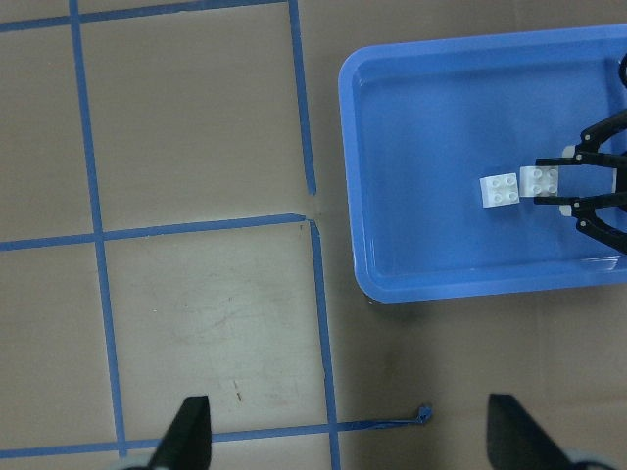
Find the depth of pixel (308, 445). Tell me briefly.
The z-distance from the camera to pixel (308, 445) is 51.5 cm.
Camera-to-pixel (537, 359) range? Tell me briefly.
The distance from the camera to pixel (537, 359) is 50.7 cm.
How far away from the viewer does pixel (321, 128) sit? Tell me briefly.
Pixel (321, 128) has a depth from the camera of 50.3 cm.
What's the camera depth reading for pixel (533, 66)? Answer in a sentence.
The distance between the camera and pixel (533, 66) comes out to 49.2 cm.
